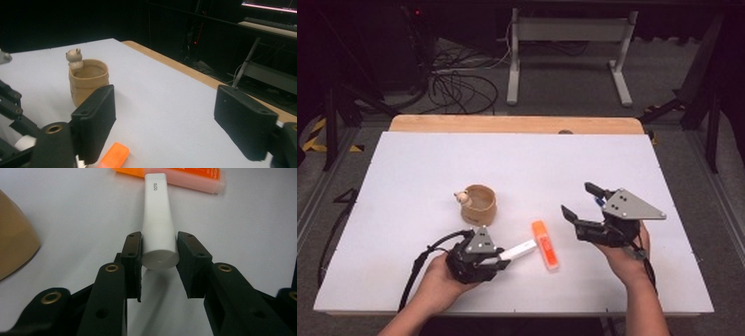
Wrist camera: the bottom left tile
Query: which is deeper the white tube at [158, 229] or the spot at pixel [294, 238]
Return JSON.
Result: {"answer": "spot at pixel [294, 238]"}
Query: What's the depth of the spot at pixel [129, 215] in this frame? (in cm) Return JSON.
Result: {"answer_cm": 14.3}
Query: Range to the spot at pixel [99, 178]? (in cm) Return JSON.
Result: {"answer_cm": 16.1}
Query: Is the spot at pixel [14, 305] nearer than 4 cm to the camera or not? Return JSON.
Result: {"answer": false}
